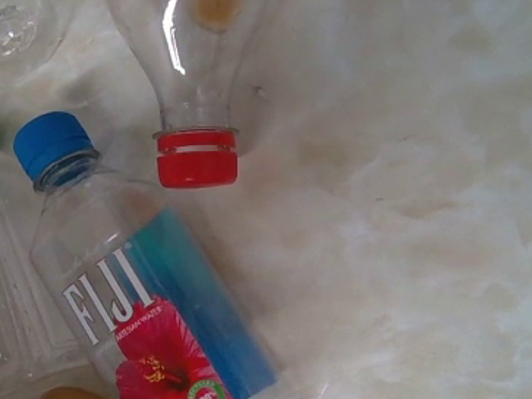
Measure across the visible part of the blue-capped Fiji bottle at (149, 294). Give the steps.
True size ≈ 6.1 cm
Edges: (77, 338), (207, 261)
Size in the image = √((207 − 77)² + (338 − 261)²) = 151 px
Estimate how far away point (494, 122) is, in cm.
20.9
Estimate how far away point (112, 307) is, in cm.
20.7
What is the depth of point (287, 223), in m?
0.240
